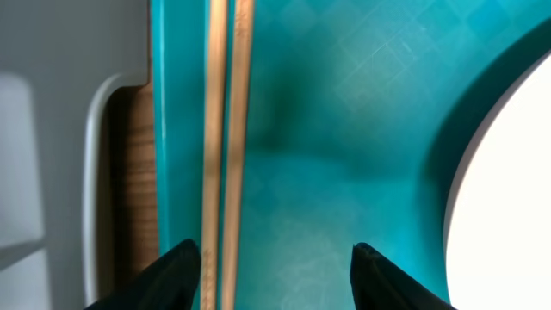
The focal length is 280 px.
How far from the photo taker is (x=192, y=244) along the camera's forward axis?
8.9 cm

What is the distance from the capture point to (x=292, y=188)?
0.128 meters

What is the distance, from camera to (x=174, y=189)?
0.417 ft

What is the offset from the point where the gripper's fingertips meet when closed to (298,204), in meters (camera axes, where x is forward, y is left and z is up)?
(0.034, -0.011, 0.011)

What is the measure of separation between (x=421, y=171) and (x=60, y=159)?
0.137m

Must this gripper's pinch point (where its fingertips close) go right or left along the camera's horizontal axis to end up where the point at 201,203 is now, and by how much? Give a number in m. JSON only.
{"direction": "left", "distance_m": 0.035}

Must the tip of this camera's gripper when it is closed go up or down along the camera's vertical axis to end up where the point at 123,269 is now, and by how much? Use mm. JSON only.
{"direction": "down", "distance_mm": 27}

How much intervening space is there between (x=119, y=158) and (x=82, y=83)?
0.156 feet

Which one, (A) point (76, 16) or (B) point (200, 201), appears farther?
(B) point (200, 201)

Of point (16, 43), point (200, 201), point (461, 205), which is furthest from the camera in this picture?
point (200, 201)

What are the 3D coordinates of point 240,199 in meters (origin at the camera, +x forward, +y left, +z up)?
(0.132, 0.017, -0.020)

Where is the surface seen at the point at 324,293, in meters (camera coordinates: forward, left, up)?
(0.137, -0.024, -0.068)

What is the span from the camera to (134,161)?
13.5cm

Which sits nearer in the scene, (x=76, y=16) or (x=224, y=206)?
(x=76, y=16)

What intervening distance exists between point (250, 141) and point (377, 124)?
0.055m

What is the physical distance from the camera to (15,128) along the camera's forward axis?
79 millimetres

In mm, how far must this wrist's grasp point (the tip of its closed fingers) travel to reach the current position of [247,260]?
49

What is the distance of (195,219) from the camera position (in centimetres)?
13.6

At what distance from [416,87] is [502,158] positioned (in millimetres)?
42

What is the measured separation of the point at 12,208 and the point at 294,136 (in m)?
0.098

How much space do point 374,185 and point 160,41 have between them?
107 millimetres

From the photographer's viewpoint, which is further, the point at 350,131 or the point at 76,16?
the point at 350,131

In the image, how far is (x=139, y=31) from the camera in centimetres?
12.0

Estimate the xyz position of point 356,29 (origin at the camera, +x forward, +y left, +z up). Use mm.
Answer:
(111, -32, 51)

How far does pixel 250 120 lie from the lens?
4.88 inches

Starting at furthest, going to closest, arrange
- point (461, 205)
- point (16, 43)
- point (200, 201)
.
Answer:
point (200, 201) > point (461, 205) > point (16, 43)

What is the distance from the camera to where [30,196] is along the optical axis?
85 millimetres
